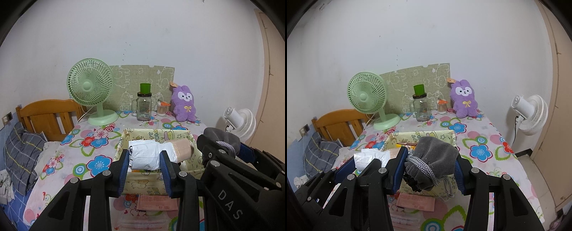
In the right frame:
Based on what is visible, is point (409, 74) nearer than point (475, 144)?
No

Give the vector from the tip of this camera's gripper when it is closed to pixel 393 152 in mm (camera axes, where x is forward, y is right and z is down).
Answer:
(13, -50, 6)

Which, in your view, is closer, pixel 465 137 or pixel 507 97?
pixel 465 137

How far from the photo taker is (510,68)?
526 millimetres

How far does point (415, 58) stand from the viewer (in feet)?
1.794

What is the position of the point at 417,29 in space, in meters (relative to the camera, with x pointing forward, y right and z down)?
(0.456, -0.063, -0.526)

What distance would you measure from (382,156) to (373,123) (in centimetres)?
58.9

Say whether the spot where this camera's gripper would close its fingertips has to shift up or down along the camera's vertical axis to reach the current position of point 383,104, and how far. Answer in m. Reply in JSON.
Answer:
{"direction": "up", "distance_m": 0.119}

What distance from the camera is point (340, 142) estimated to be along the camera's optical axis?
0.792 m

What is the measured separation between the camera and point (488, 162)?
28.3 centimetres

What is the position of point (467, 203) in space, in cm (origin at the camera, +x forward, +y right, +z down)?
(19.2, 9.0, 19.3)

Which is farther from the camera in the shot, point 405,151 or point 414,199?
point 414,199

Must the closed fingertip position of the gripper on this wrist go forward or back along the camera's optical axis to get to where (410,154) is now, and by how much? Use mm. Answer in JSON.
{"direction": "back", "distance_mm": 22}

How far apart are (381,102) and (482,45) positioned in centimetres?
65.7

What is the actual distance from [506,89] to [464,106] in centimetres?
40.4

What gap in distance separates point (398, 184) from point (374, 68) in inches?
27.53

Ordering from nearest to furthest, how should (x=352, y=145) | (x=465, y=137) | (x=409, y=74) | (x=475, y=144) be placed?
(x=475, y=144), (x=465, y=137), (x=352, y=145), (x=409, y=74)

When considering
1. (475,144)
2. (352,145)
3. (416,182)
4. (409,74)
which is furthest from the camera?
(409,74)

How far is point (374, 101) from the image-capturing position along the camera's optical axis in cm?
44.6

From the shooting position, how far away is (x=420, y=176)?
8.6 centimetres

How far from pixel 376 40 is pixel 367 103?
42.0cm

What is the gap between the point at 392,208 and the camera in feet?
0.653

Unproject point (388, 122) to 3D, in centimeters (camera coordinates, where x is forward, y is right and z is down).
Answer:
(58.3, -22.7, 0.4)

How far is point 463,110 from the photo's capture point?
0.531 meters

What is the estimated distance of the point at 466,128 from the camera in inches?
18.06

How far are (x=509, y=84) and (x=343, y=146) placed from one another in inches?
58.30

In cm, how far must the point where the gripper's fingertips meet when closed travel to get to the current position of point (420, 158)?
3.3
